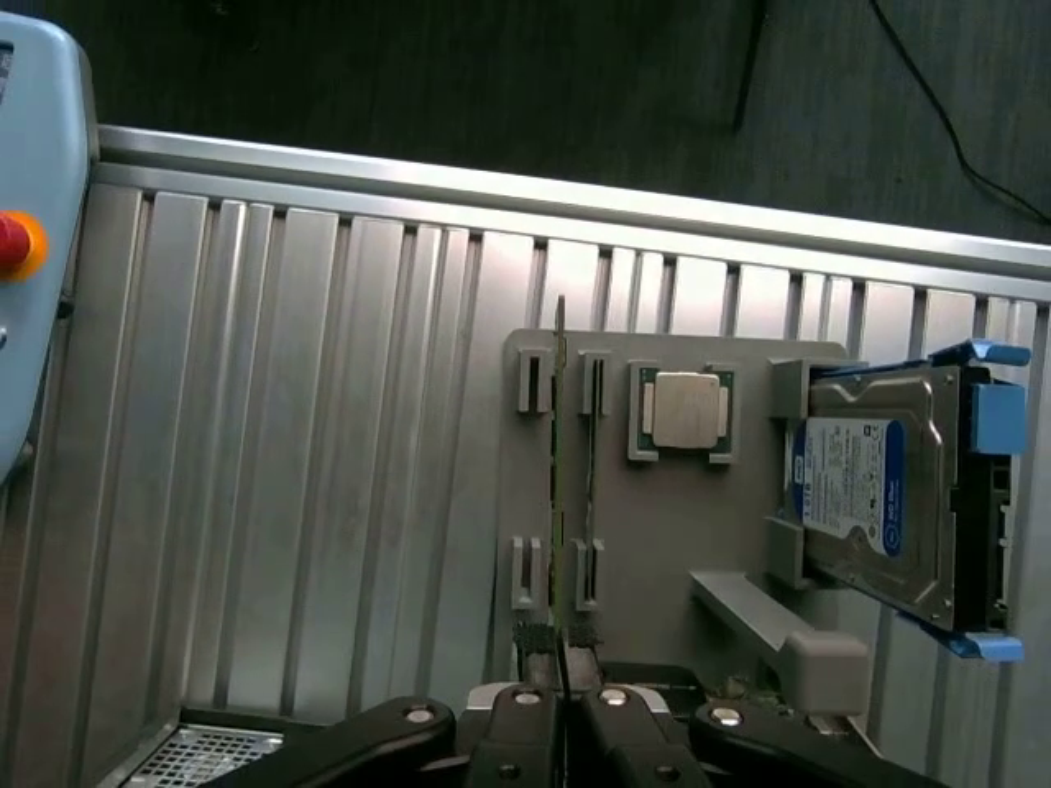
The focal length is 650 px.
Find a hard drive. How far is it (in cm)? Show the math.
Pixel: (899, 471)
Edge pixels: (890, 603), (915, 363)
Apparent span = √((915 - 890)² + (603 - 363)²) = 241 px
Physical span ≈ 10.3 cm
Depth = focal length · physical span / apparent span = 650 · 10.3 / 241 = 27.8 cm
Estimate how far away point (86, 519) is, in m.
0.379
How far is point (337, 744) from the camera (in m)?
0.090
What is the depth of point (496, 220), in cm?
39.3
